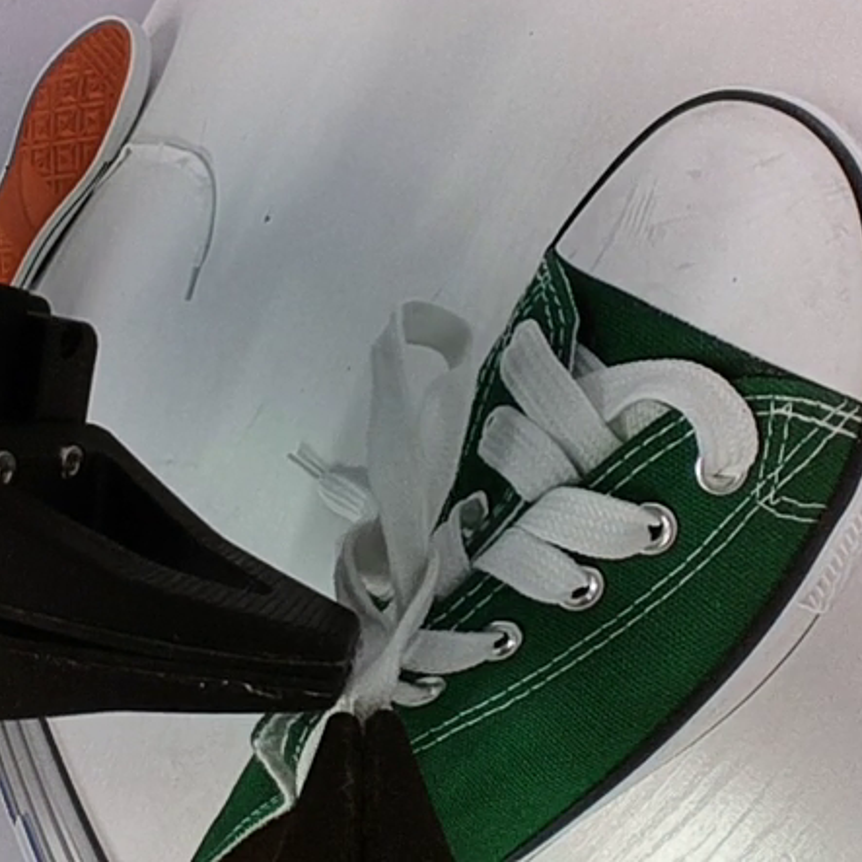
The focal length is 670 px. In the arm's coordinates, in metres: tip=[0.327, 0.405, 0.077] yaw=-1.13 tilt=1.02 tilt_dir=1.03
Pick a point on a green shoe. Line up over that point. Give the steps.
Green shoe: pixel (682, 432)
Going straight down, the gripper lands at: (382, 730)
Error right in the image ~ 0.041 m
Error up in the image ~ 0.046 m
Image right, in the arm's axes = (cos(yaw), sin(yaw)) = (cos(-1.13), sin(-1.13)) = (0.427, -0.904)
Image up, in the arm's axes = (-sin(yaw), cos(yaw)) = (0.904, 0.427)
Move = error right * image right + error up * image up = 0.041 * (0.427, -0.904) + 0.046 * (0.904, 0.427) = (0.059, -0.017) m
Target = tip + move = (0.327, 0.405) + (0.059, -0.017) = (0.386, 0.388) m
Distance to move = sqrt(0.059**2 + (-0.017)**2) = 0.061 m
Lined up to begin with (within 0.02 m)? 0.061 >= 0.02, so no
